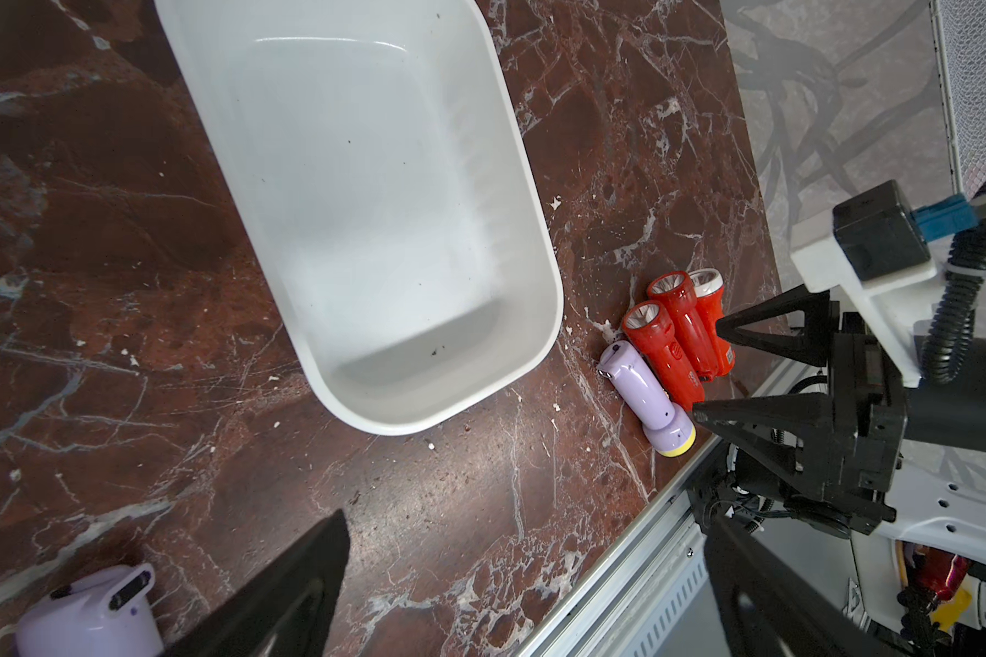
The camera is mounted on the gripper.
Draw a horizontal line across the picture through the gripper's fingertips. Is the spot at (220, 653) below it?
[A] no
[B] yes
B
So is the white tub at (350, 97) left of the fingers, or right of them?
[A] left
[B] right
A
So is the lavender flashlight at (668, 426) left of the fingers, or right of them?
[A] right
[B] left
A
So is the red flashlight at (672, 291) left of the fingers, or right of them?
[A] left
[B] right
B
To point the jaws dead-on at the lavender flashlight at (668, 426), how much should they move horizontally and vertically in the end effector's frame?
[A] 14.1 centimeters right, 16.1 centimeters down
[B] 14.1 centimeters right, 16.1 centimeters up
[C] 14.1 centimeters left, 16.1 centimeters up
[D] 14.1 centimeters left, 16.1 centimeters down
A
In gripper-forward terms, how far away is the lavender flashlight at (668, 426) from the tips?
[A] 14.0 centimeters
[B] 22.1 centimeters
B
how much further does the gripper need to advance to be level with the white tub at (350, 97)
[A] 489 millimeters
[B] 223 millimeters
B
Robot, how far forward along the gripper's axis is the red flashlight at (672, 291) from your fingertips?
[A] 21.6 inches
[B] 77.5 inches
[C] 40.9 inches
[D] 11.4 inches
D
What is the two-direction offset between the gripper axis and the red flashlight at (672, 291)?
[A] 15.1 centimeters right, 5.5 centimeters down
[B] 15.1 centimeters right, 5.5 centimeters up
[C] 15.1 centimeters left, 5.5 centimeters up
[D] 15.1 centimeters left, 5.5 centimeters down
A
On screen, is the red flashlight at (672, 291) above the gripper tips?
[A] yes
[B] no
A
